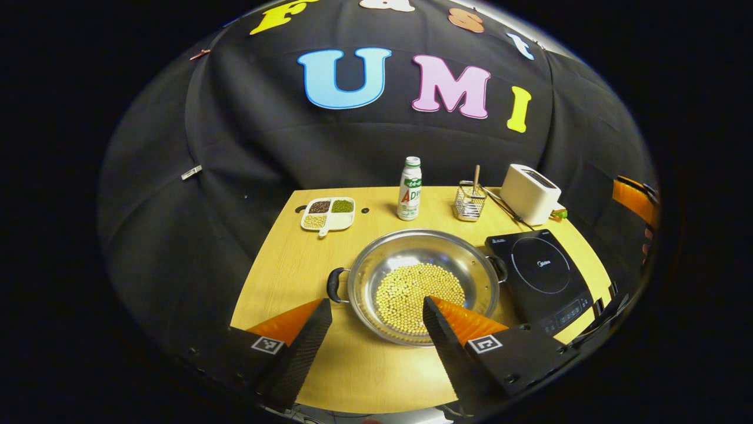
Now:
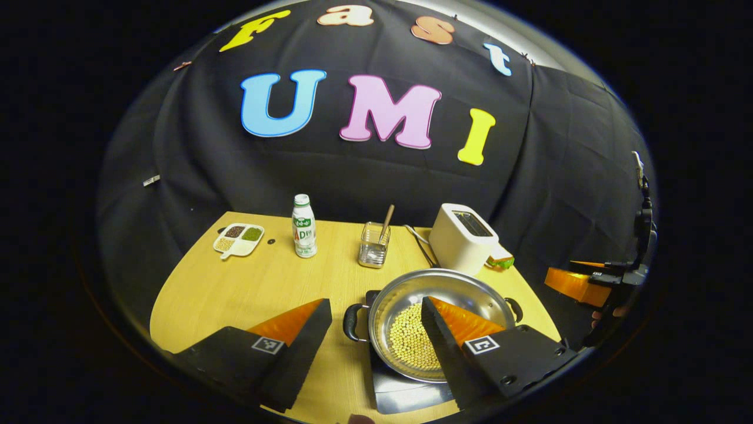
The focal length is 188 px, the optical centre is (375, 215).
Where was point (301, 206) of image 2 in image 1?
[413, 166]
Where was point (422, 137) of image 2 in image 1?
[480, 109]
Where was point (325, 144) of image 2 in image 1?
[397, 115]
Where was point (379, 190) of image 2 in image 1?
[447, 156]
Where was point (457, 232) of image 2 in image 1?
[533, 186]
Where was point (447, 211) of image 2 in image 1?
[518, 170]
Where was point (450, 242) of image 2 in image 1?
[525, 196]
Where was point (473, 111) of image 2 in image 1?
[514, 88]
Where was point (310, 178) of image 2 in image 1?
[385, 148]
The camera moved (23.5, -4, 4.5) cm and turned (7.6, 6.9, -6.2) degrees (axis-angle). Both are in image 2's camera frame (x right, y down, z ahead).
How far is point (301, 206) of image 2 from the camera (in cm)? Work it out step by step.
In image 1: (413, 166)
Lens distortion: too large to triangulate
Estimated depth ≈ 44.3 cm
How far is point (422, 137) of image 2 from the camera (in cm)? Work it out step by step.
In image 1: (480, 109)
Lens distortion: too large to triangulate
Estimated depth ≈ 65.9 cm
